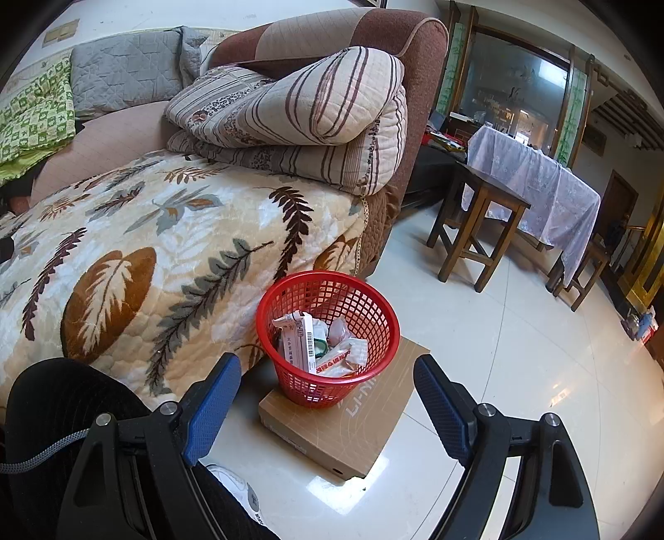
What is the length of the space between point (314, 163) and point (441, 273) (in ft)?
2.63

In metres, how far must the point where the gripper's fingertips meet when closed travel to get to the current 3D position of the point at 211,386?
0.06

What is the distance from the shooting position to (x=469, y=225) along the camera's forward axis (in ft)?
2.88

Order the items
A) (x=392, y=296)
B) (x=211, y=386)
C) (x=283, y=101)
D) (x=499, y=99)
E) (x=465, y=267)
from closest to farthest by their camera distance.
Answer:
(x=211, y=386), (x=283, y=101), (x=392, y=296), (x=465, y=267), (x=499, y=99)

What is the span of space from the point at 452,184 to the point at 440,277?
483 mm

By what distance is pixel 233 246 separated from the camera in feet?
0.99

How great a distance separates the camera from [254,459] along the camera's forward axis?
0.42 meters

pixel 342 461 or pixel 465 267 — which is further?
pixel 465 267

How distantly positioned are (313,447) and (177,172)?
2.079 feet

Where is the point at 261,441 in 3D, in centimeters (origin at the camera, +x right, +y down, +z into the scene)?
(-14.2, 32.9, 45.7)

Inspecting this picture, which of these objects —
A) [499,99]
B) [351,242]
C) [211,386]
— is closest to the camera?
[211,386]

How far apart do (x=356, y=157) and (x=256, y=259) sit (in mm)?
264

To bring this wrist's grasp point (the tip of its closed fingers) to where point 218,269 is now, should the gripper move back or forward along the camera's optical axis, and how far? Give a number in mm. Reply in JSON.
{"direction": "forward", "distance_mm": 153}

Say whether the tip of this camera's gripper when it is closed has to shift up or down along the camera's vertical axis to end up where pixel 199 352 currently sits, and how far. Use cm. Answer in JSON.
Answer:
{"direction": "down", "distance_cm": 5.1}

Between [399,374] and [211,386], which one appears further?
[399,374]

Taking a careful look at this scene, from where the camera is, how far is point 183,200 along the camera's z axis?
1.154 feet

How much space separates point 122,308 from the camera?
199 millimetres

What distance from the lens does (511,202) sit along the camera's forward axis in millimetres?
754

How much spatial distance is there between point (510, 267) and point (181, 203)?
170.7 cm

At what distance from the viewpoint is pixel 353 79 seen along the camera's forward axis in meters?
0.30

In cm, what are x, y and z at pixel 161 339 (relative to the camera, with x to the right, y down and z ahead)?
(-18.9, 6.0, 24.1)

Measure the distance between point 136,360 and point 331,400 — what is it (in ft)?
0.98

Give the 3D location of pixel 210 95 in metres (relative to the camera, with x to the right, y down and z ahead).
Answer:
(-0.350, -0.570, 0.541)

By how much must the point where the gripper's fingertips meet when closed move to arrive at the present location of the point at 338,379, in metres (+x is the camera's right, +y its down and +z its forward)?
(0.012, 0.075, 0.164)

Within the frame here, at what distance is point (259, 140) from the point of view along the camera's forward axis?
1.446 ft

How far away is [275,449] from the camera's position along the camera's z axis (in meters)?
0.45

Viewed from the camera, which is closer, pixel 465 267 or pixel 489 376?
pixel 489 376
